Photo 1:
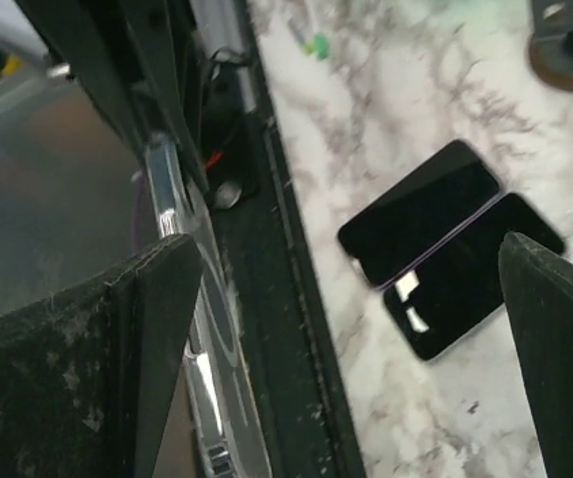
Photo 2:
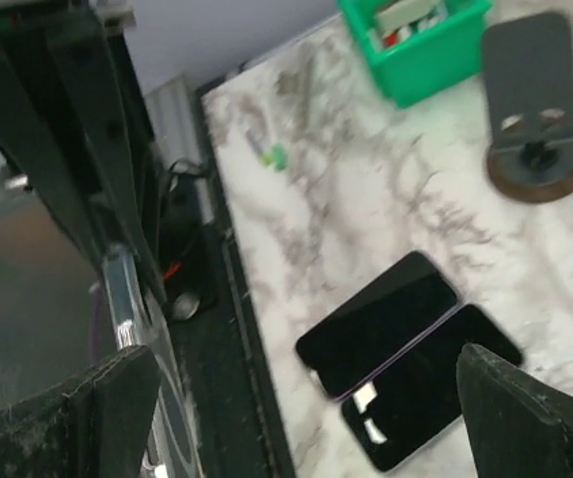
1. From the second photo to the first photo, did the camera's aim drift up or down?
down
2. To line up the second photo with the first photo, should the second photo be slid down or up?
up
